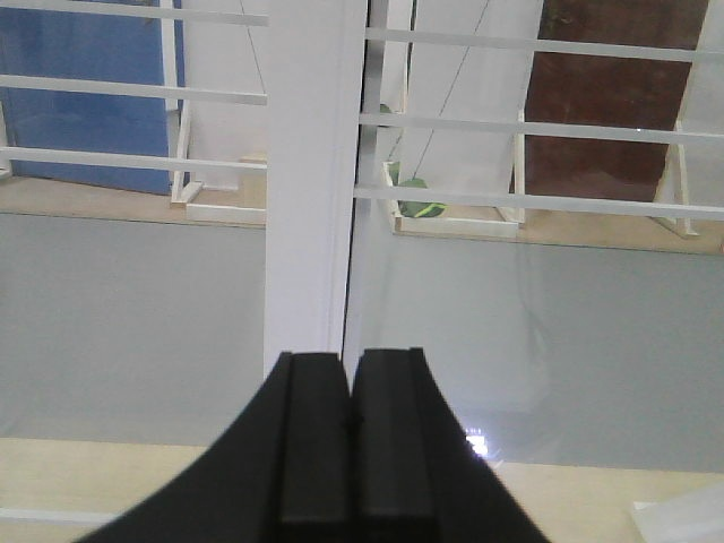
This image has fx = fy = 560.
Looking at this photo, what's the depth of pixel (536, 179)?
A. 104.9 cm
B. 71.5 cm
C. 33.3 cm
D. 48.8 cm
D
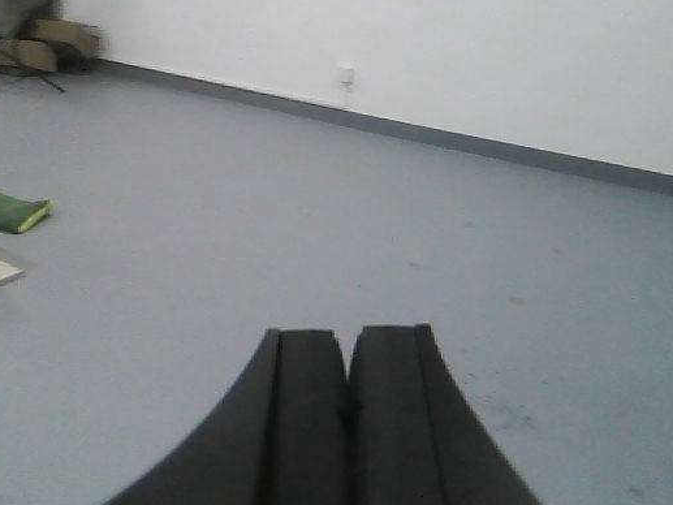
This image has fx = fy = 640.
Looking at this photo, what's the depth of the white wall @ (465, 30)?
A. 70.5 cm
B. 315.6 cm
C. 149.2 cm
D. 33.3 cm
B
